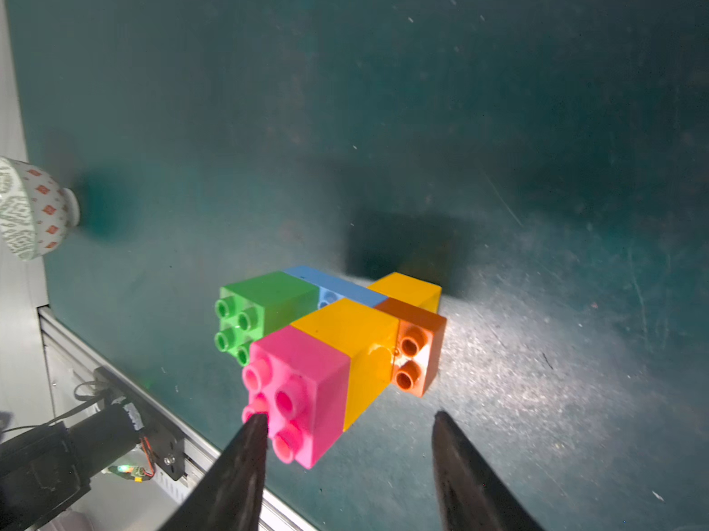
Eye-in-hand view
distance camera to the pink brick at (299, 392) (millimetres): 98
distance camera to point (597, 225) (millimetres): 152
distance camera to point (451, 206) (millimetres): 179
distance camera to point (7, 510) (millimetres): 264
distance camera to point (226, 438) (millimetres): 326
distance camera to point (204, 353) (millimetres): 316
